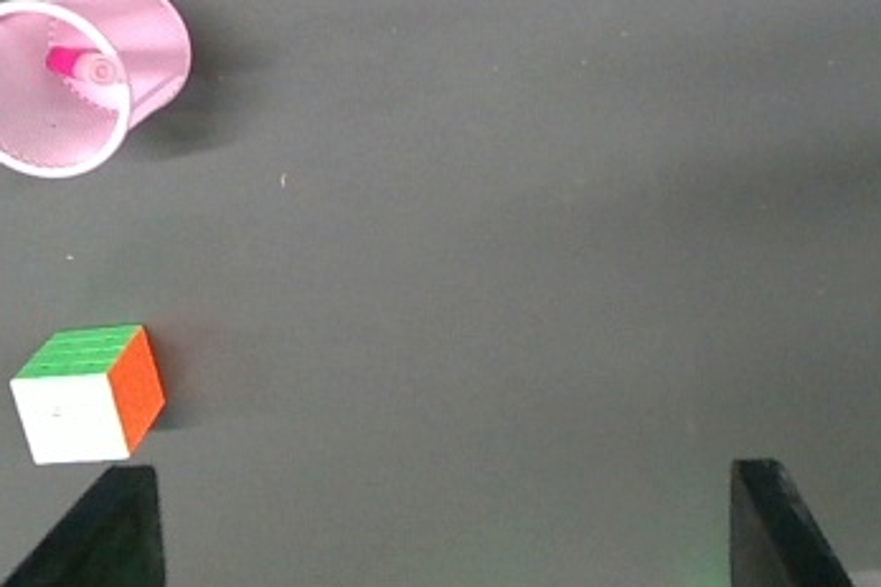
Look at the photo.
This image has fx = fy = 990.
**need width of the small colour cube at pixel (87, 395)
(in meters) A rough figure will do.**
A grasp on the small colour cube at pixel (87, 395) requires a jaw opening of about 0.09 meters.

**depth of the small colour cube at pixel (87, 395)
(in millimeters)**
Seen from the camera, the small colour cube at pixel (87, 395) lies at a depth of 581 millimeters.

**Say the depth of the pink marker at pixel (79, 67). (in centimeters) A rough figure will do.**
Along the camera's viewing axis, the pink marker at pixel (79, 67) is 48 centimeters out.

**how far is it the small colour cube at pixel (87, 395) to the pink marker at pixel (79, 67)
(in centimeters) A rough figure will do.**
Straight-line distance, the small colour cube at pixel (87, 395) to the pink marker at pixel (79, 67): 21 centimeters.

